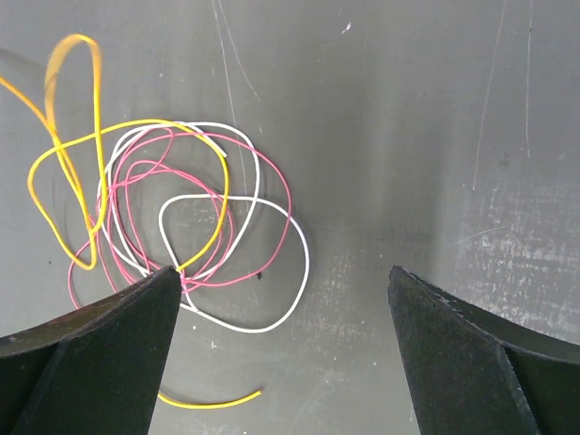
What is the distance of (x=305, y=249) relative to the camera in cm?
20.9

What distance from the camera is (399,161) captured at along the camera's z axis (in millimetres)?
191

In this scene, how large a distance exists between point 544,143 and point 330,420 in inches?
7.27

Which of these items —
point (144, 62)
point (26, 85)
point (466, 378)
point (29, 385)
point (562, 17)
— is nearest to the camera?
point (29, 385)

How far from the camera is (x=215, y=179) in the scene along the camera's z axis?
0.736 ft

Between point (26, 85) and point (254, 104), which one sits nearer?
point (254, 104)

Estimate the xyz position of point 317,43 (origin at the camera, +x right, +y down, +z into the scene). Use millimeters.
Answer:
(15, -95, 201)

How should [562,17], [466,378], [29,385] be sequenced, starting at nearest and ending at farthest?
[29,385] < [466,378] < [562,17]

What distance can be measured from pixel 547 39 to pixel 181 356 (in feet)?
0.88

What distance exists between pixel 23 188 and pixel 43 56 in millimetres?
98

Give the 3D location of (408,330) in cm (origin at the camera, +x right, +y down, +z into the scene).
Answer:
(4.0, 3.8, 12.3)

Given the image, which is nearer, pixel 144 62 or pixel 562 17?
pixel 562 17

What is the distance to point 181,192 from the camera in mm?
232

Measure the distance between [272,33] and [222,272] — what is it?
0.468ft

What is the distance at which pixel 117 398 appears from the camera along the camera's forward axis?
3.65 inches

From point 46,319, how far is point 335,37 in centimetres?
28.3

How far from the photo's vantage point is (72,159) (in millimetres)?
260

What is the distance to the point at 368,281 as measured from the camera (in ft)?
0.66

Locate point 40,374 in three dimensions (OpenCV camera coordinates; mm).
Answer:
(-44, 28, 64)

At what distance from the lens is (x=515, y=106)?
17.3 centimetres

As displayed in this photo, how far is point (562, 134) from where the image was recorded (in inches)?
6.59

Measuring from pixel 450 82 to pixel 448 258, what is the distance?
88 mm

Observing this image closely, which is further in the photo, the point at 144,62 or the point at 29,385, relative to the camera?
the point at 144,62
